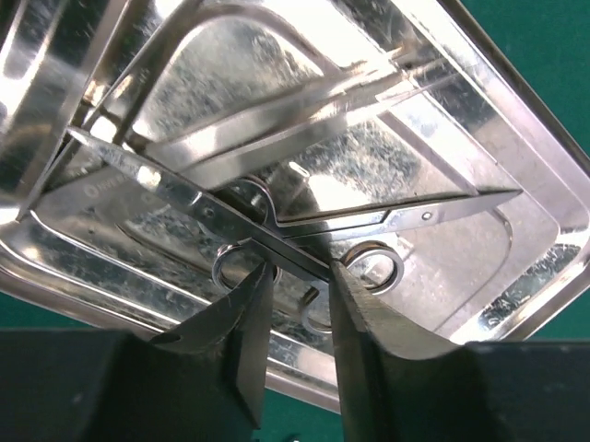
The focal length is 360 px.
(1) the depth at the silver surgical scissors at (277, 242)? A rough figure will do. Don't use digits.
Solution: One hundred thirty-nine millimetres.
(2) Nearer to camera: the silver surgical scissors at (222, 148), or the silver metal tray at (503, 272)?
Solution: The silver surgical scissors.
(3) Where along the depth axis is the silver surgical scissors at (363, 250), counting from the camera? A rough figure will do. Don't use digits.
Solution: One hundred fifty-four millimetres.
